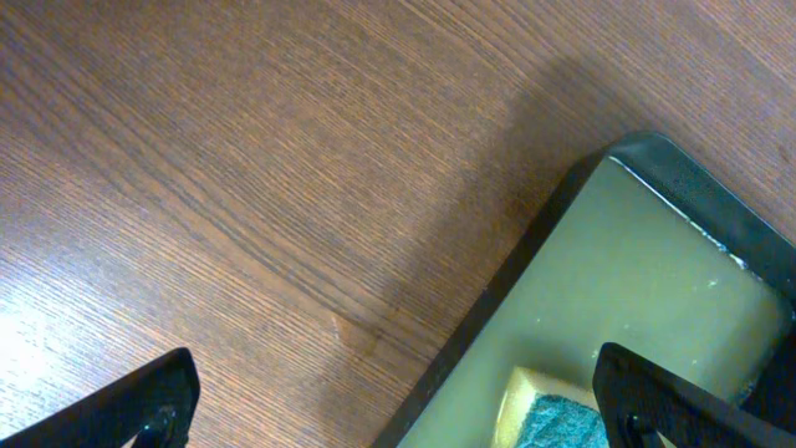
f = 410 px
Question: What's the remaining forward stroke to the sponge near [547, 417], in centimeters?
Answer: 7.5 centimeters ahead.

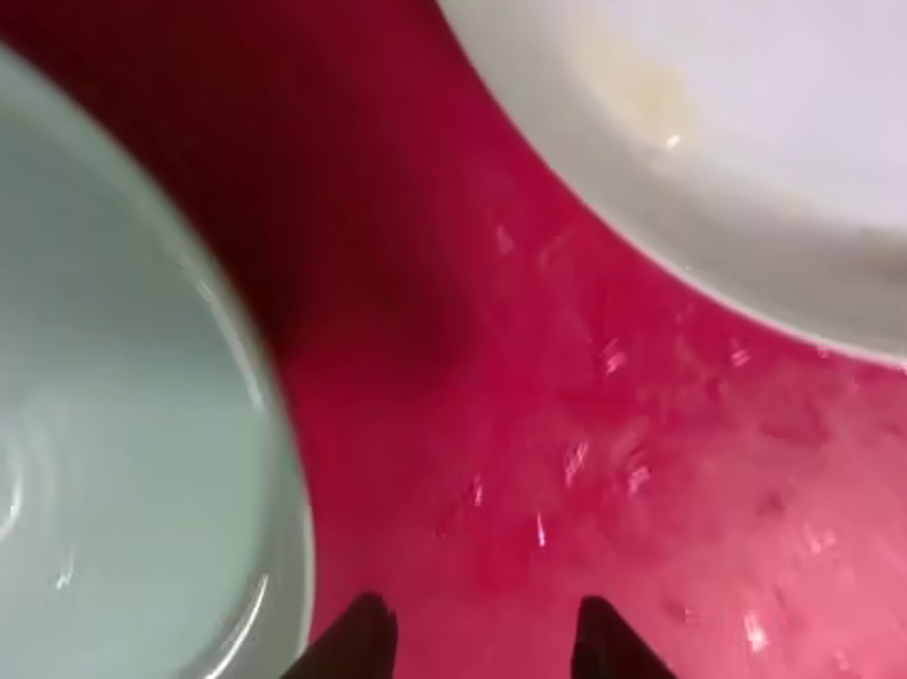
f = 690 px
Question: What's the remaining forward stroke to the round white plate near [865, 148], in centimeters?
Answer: 4.0 centimeters ahead.

